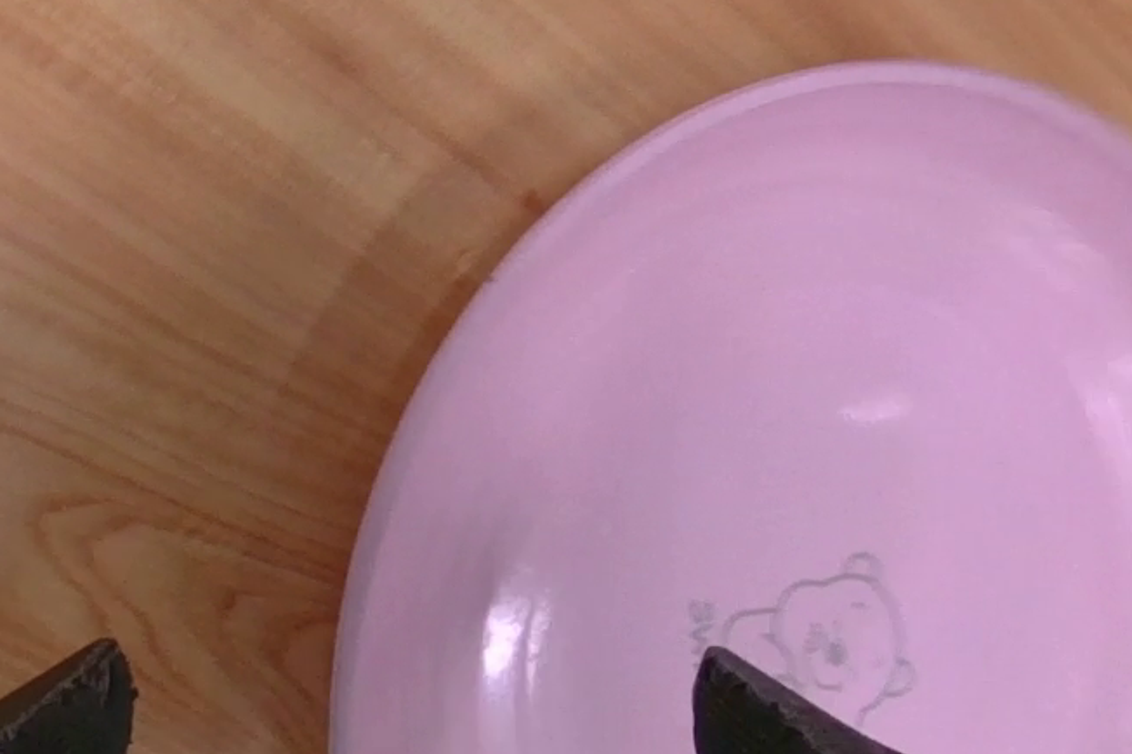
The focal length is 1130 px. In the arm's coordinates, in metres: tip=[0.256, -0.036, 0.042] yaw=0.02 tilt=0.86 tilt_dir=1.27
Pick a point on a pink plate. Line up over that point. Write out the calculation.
Pink plate: pixel (858, 419)
Spot straight below the gripper: (360, 644)
Offset right in the image ≈ 0.095 m
Offset up in the image ≈ 0.036 m
Image right, in the arm's axes = (cos(yaw), sin(yaw)) = (cos(0.02), sin(0.02)) = (1.000, 0.020)
Image up, in the arm's axes = (-sin(yaw), cos(yaw)) = (-0.020, 1.000)
Move = offset right × image right + offset up × image up = 0.095 × (1.000, 0.020) + 0.036 × (-0.020, 1.000) = (0.094, 0.038) m
Goal = tip + move = (0.256, -0.036) + (0.094, 0.038) = (0.350, 0.002) m
Length of the move = √(0.094² + 0.038²) = 0.101 m
Lined up already (within 0.02 m)? 0.101 ≥ 0.02, so no
